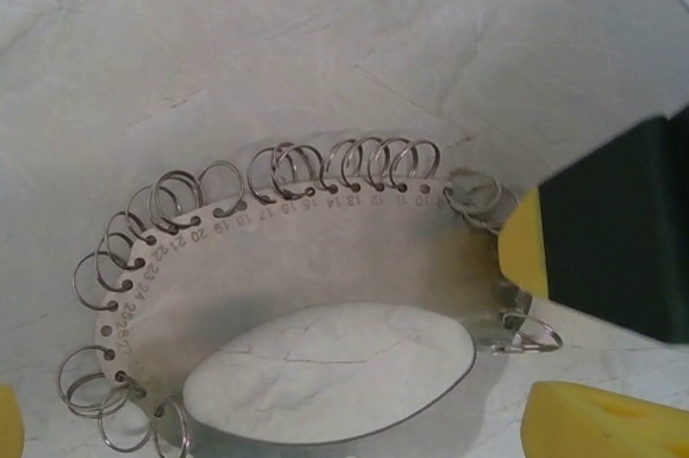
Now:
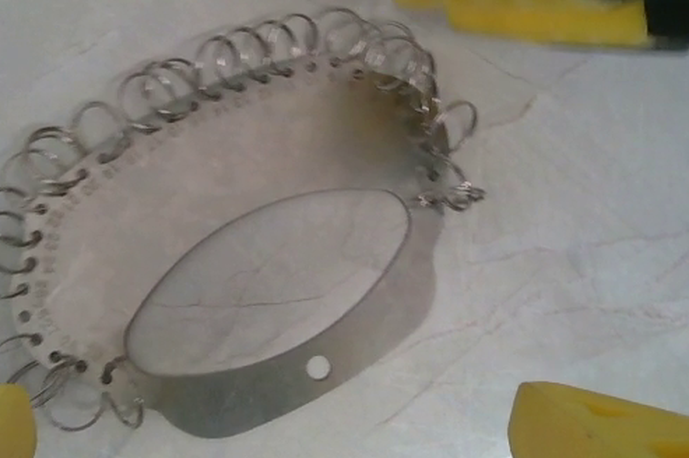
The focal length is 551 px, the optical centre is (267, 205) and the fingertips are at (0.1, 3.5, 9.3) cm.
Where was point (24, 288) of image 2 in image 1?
[114, 305]
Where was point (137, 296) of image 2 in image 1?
[208, 346]
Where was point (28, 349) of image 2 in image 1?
[99, 362]
